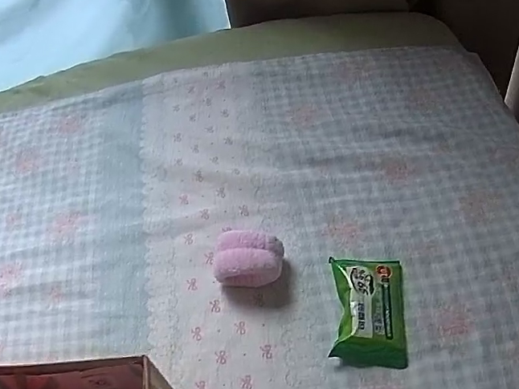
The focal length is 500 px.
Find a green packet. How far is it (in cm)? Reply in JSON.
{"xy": [372, 326], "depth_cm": 47.2}
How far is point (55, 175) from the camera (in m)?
0.668
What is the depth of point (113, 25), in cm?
97.9
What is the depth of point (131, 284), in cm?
56.4
